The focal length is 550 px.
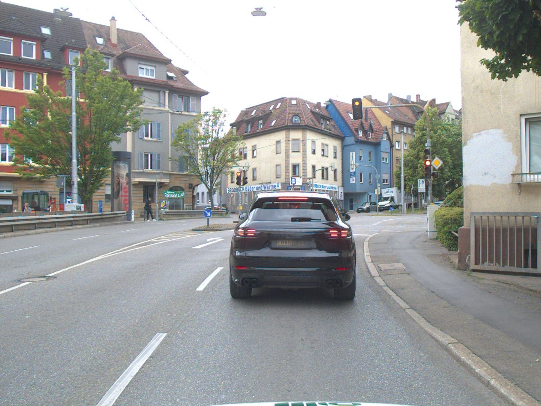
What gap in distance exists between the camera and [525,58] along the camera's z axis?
21.5ft

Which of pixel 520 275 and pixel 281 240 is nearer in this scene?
pixel 281 240

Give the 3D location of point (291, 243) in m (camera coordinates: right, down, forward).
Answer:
(0.30, 0.55, 7.73)

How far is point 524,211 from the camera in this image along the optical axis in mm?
10335

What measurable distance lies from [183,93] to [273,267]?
57.3 m

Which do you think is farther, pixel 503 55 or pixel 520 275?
pixel 520 275

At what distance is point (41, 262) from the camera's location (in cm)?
1352

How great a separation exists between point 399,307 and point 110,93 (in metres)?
28.9

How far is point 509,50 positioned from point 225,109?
53.0 meters

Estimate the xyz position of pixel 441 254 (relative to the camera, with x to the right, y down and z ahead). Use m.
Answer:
(4.20, 1.21, 13.30)

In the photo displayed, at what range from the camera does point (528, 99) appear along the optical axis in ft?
34.5

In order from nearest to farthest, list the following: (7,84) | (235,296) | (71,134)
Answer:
(235,296), (71,134), (7,84)

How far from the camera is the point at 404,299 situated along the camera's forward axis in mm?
8558

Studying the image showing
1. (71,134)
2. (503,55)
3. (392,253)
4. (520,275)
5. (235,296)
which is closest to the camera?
(503,55)

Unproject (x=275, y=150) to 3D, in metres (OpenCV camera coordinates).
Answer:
(0.65, -6.93, 76.18)

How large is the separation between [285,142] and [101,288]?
65.5 m

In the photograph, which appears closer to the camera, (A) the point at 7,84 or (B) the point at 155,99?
(A) the point at 7,84

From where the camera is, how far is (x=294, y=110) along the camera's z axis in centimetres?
7659

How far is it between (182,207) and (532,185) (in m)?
44.4

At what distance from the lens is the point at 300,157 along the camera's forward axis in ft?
243

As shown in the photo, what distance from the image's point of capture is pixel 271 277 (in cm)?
774

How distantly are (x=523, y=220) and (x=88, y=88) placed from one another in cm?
2900

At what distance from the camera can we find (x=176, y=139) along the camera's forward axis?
56860mm
